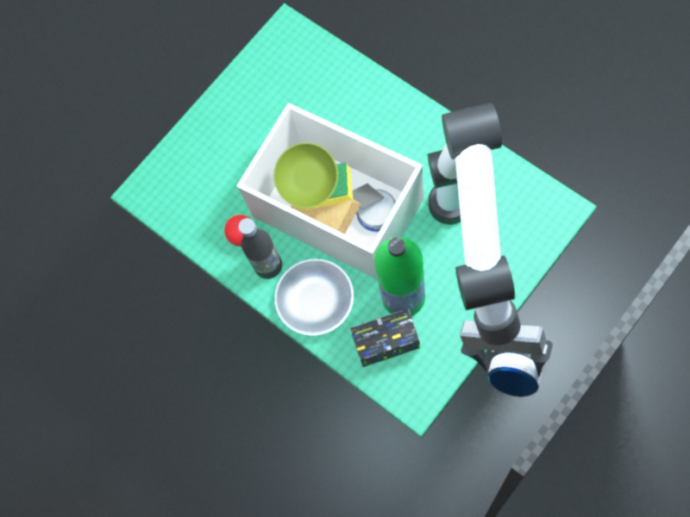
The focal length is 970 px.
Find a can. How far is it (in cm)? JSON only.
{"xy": [514, 375], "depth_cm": 157.6}
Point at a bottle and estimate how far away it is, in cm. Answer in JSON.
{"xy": [400, 275], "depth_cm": 171.1}
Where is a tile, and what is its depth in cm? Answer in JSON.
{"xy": [366, 196], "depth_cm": 198.2}
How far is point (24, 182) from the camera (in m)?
2.921
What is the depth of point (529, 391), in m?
1.599
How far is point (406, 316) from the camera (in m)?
1.872
